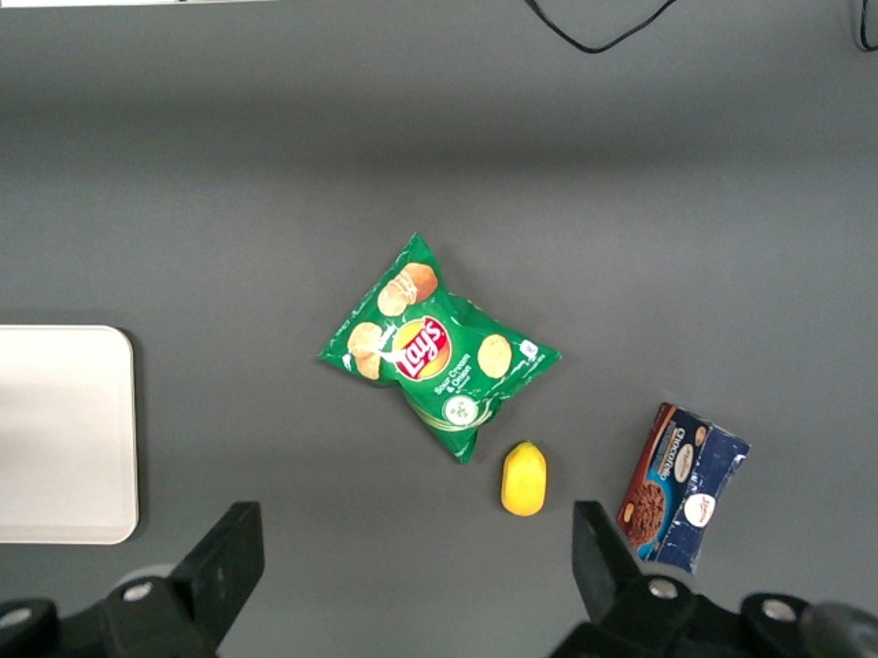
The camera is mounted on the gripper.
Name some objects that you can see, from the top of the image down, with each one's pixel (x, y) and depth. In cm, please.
- green chip bag: [454, 365], 54.8 cm
- yellow plastic capsule: [523, 488], 57.5 cm

